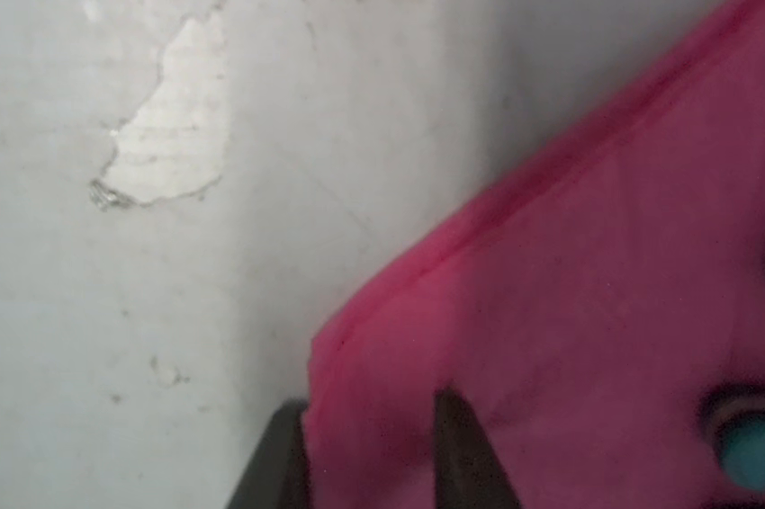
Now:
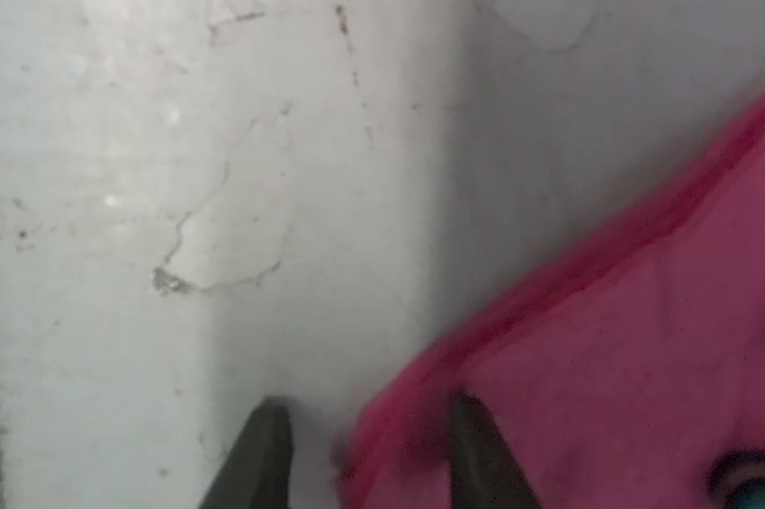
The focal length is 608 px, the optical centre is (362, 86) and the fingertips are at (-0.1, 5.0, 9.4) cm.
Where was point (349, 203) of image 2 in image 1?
[293, 108]
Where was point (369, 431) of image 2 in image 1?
[326, 358]
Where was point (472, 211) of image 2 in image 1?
[428, 116]
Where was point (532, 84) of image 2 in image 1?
out of view
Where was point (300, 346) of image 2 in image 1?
[250, 265]
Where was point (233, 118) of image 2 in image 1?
[163, 14]
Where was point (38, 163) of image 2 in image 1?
out of view
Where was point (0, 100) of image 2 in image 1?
out of view
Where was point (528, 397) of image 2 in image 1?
[489, 319]
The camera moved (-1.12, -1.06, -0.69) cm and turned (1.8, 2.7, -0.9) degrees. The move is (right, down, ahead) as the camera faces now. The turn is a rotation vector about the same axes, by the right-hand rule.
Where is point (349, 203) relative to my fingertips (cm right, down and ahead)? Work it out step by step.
Match in image 1: (293, 108)
Lens distortion: small
Corrected for the turn = (293, 108) rotated by (-1.8, -2.7, 0.9) degrees = (263, 126)
Parallax in x = 263 − 349 = -86 px
Pixels from centre = 263 − 362 = -99 px
Depth = (focal length × move right − pixels from centre × move ahead) / parallax = (608 × (-1.12) − (-99) × (-0.69)) / (-86) = (-680.96 − 68.31) / (-86) = -749.27 / (-86) = 8.7 cm
Right of the camera = (x − centre x) × depth / focal length = (349 − 362) × 8.7 / 608 = -0.2 cm
Down from the camera = (y − centre y) × depth / focal length = (203 − 86) × 8.7 / 608 = 1.7 cm
From the fingertips = (right, down, depth) − fingertips = (-0.2, 1.7, 8.7) − (-0.1, 5.0, 9.4) = (-0.1, -3.3, -0.7) cm
Between the fingers? no
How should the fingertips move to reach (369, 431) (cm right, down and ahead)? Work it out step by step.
Match in image 1: (326, 358)
Lens distortion: small
Corrected for the turn = (326, 358) rotated by (-1.8, -2.7, 0.9) degrees = (292, 382)
Parallax in x = 292 − 369 = -77 px
Pixels from centre = 292 − 362 = -70 px
Depth = (focal length × move right − pixels from centre × move ahead) / parallax = (608 × (-1.12) − (-70) × (-0.69)) / (-77) = (-680.96 − 48.3) / (-77) = -729.26 / (-77) = 9.5 cm
Right of the camera ≈ 0.1 cm
Down from the camera ≈ 5.1 cm
From the fingertips = (right, down, depth) − fingertips = (0.1, 5.1, 9.5) − (-0.1, 5.0, 9.4) = (0.2, 0.1, 0.1) cm
Between the fingers? yes
